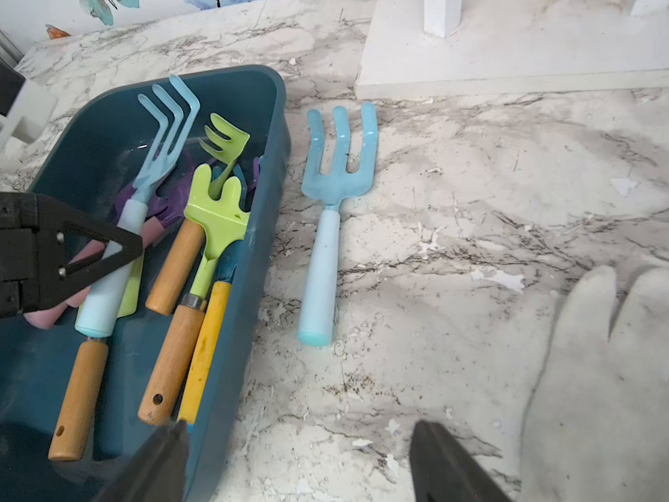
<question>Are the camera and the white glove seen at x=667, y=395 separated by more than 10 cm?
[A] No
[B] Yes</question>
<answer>[B]</answer>
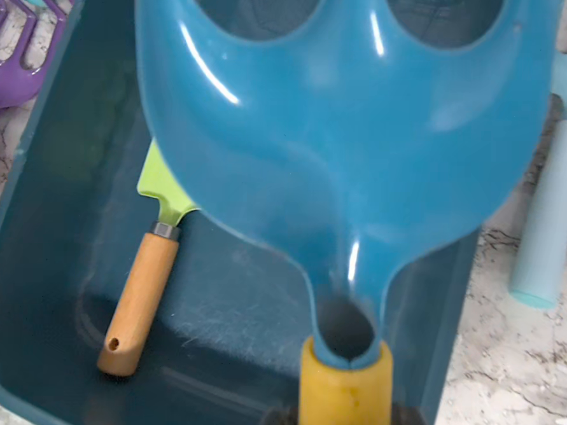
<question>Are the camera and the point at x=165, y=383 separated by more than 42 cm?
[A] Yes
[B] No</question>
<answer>[B]</answer>
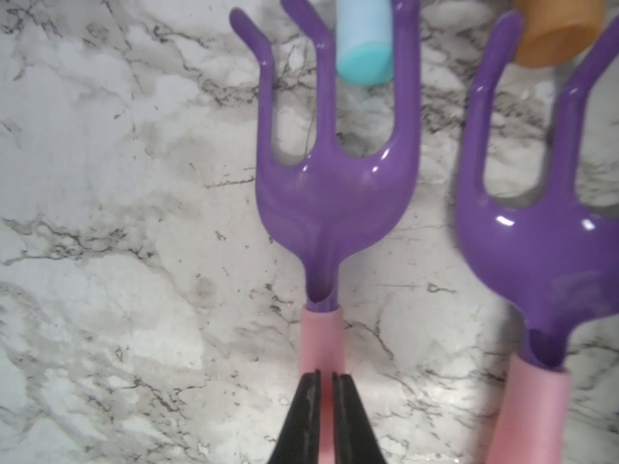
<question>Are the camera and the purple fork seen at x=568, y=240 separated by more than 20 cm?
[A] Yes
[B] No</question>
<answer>[B]</answer>
